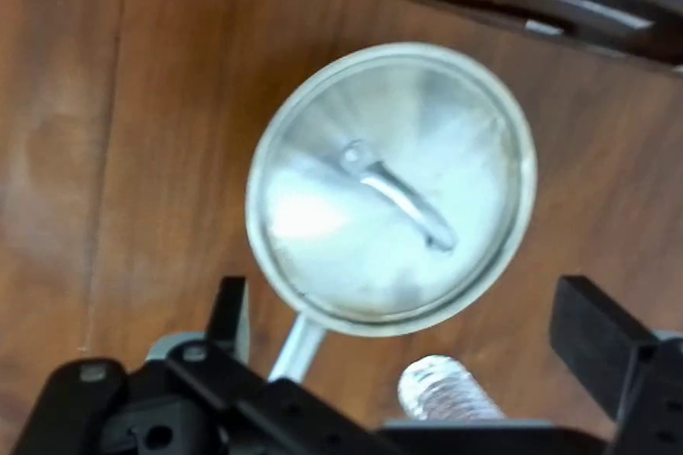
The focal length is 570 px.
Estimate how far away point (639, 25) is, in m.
0.52
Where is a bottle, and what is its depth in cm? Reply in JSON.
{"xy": [441, 393], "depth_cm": 46.9}
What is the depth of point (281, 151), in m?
0.33
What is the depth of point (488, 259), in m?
0.40
